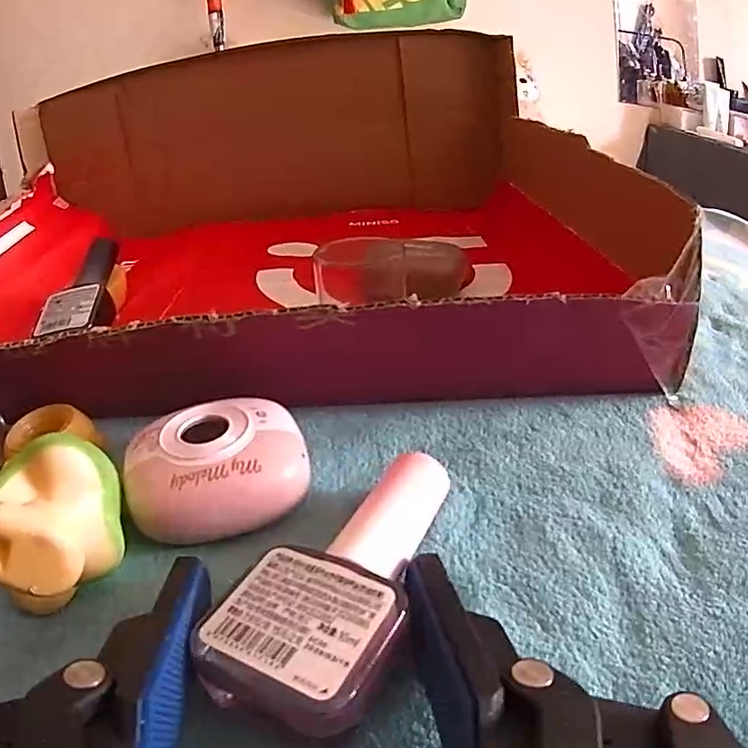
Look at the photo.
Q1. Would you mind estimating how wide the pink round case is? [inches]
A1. 1.9 in

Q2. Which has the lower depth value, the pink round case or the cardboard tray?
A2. The pink round case

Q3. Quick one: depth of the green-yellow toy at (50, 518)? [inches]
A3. 4.5 in

